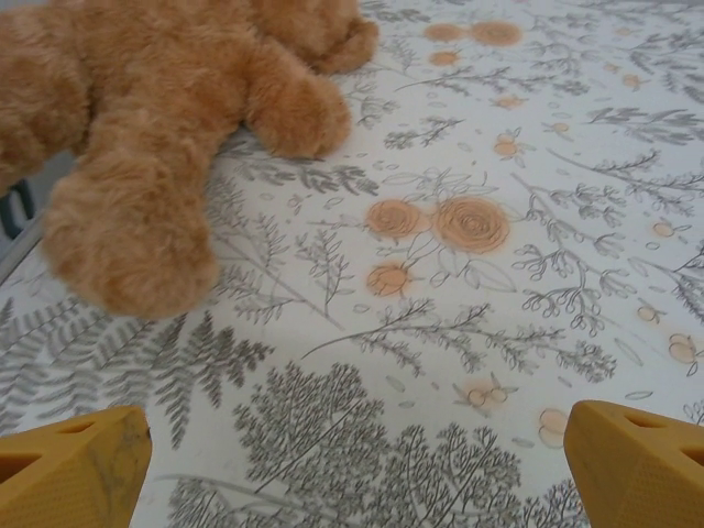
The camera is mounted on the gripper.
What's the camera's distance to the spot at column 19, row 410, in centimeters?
approximately 18.5 cm

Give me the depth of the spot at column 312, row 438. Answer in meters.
approximately 0.172 m

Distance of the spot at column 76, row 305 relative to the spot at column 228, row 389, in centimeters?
approximately 9.6 cm

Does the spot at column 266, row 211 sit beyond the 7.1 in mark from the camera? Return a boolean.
true

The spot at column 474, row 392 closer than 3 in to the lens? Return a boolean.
false

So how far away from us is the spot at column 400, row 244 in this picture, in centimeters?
approximately 22.5 cm

